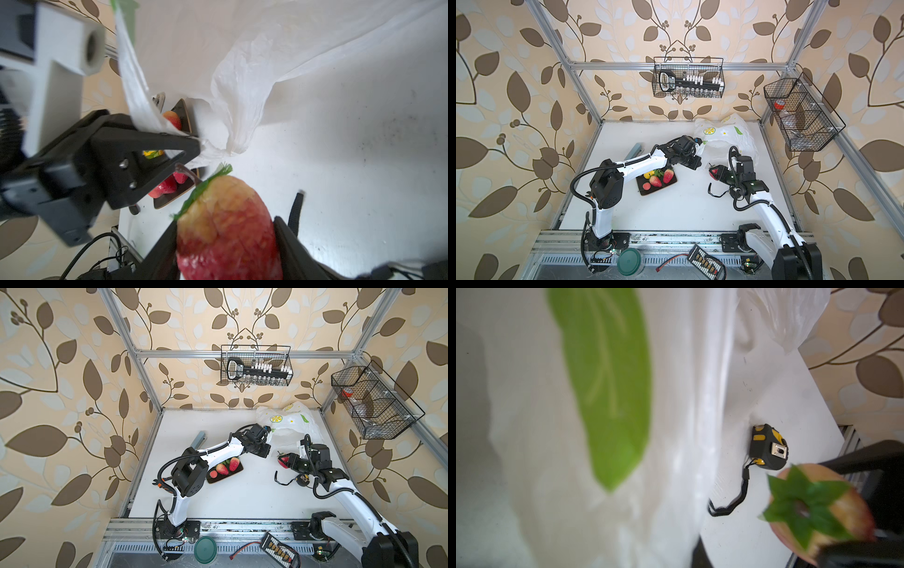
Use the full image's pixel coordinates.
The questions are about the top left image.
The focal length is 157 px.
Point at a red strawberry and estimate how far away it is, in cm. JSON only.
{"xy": [225, 230], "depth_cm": 6.7}
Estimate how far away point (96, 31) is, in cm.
10.6
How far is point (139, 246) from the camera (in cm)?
48.9
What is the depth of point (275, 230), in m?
0.088
